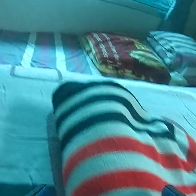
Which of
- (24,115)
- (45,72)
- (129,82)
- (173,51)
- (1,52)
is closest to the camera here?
(24,115)

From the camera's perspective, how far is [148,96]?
477mm

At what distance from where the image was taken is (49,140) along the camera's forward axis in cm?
28.4

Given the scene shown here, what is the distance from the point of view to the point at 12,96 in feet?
1.134

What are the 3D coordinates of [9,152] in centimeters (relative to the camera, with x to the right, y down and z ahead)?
(-11.1, 6.4, 24.5)

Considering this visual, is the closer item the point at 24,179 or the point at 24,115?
the point at 24,179

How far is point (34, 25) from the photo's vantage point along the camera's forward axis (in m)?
1.731

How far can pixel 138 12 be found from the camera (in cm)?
191.4

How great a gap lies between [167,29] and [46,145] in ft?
6.558

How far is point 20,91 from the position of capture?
1.191 feet

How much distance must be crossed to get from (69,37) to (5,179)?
1.702 m

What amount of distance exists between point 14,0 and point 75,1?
1.709ft

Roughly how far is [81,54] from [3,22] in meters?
0.776

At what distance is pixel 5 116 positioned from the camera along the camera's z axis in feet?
0.974

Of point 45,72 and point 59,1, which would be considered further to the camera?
point 59,1

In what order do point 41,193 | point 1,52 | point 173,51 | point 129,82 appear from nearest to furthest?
point 41,193 → point 129,82 → point 1,52 → point 173,51

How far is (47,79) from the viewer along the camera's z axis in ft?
1.390

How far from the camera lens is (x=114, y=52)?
4.372 ft

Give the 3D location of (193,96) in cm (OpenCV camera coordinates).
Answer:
(25.9, -1.1, 55.1)

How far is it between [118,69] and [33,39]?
0.746 m

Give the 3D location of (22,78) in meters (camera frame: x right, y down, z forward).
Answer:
(-0.147, -0.042, 0.402)

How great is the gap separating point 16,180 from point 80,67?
1116 mm
